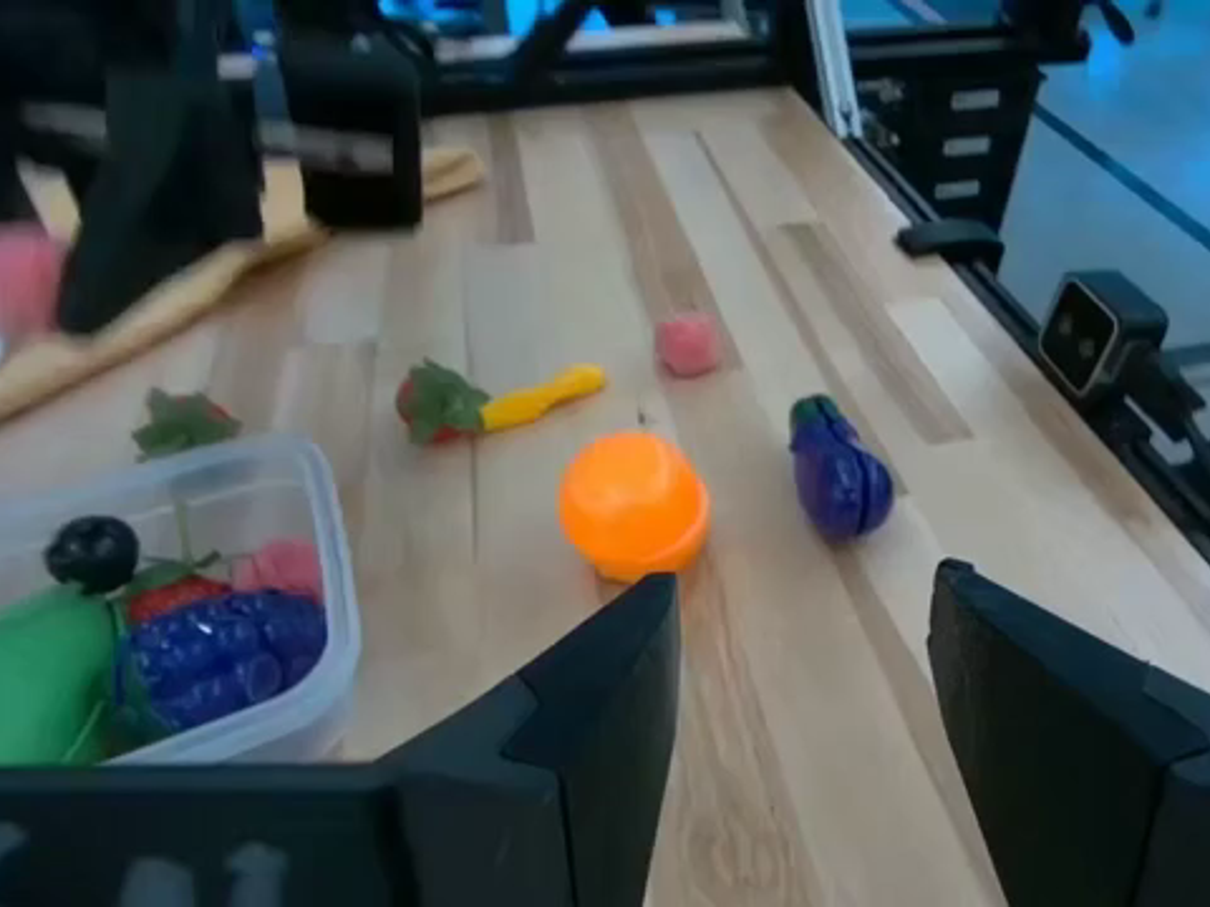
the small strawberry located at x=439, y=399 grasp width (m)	0.038
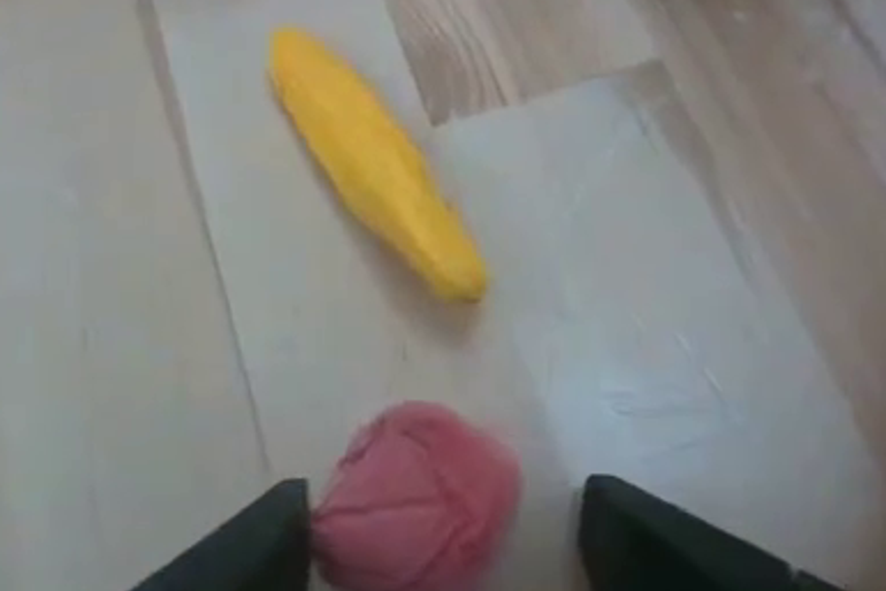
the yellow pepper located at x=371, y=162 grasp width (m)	0.015
